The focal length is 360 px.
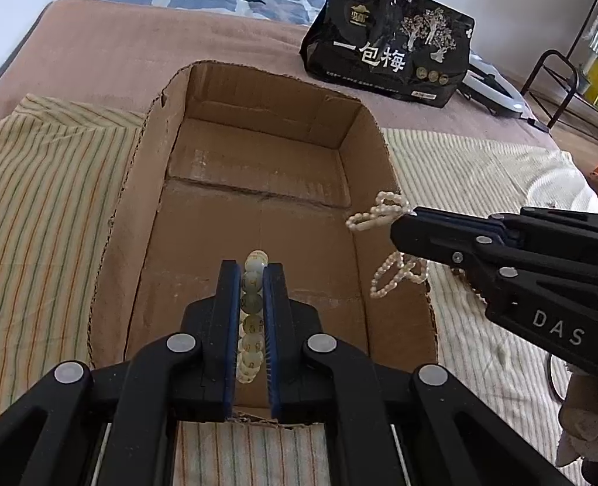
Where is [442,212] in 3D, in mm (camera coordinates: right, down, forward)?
(73, -13, 173)

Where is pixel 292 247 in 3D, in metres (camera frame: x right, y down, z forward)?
(-0.004, 0.003, 0.266)

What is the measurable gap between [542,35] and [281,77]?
2.423 m

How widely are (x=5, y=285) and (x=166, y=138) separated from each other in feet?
0.535

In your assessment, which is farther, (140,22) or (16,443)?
(140,22)

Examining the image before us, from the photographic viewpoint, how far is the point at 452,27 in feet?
1.354

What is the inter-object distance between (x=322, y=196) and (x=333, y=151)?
6.6cm

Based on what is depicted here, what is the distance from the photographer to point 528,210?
0.547 ft

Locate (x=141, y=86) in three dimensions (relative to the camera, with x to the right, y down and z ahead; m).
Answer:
(-0.162, -0.160, 0.323)

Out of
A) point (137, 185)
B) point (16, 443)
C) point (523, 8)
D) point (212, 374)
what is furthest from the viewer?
point (523, 8)

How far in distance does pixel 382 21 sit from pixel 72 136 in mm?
389

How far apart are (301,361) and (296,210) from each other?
0.695ft

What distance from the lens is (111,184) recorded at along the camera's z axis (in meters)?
0.243

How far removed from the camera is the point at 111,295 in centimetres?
16.0

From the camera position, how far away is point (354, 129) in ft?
1.039

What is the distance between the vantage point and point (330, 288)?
0.256 metres

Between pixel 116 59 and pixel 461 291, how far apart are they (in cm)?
43.7

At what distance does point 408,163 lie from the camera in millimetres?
378

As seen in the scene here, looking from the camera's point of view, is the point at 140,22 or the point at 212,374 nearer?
the point at 212,374

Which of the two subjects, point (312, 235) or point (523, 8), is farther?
point (523, 8)

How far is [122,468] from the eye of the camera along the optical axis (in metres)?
0.044

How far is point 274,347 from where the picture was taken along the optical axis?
0.278ft

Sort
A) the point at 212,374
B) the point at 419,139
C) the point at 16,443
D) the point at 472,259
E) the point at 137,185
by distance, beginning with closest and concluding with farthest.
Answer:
1. the point at 16,443
2. the point at 212,374
3. the point at 472,259
4. the point at 137,185
5. the point at 419,139
